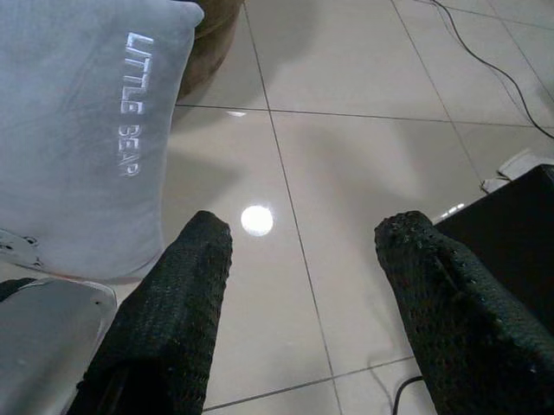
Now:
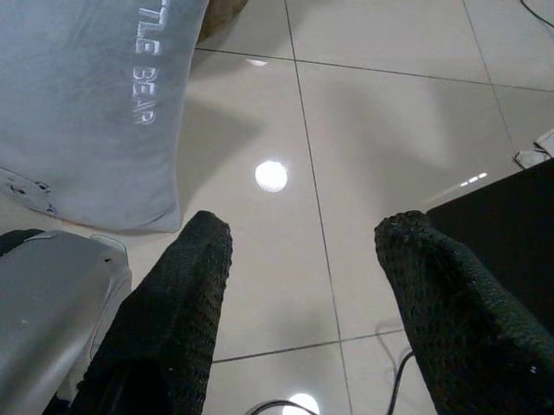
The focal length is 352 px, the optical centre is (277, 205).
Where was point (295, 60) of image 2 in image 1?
[269, 110]
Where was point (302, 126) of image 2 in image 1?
[280, 170]
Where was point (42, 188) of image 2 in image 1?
[30, 242]
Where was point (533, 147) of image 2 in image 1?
[497, 175]
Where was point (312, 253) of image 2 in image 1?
[299, 291]
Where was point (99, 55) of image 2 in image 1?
[88, 117]
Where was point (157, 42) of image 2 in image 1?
[140, 103]
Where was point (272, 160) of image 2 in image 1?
[255, 204]
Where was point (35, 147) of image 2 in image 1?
[25, 204]
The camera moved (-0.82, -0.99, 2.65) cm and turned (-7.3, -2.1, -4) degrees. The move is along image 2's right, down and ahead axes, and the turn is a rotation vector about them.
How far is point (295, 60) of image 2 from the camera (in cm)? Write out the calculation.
Same point in image 1: (269, 110)
Lens distortion: small
With the camera's turn undone = (269, 110) rotated by (7.3, 2.1, 4) degrees = (290, 60)
Shift in x = 290 - 295 = -5 px, too small to triangulate
Depth ≈ 78.4 cm
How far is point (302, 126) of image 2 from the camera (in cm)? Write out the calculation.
Same point in image 1: (280, 170)
Lens distortion: small
With the camera's turn undone = (280, 170) rotated by (7.3, 2.1, 4) degrees = (297, 125)
Shift in x = 297 - 302 = -5 px, too small to triangulate
Depth ≈ 73.0 cm
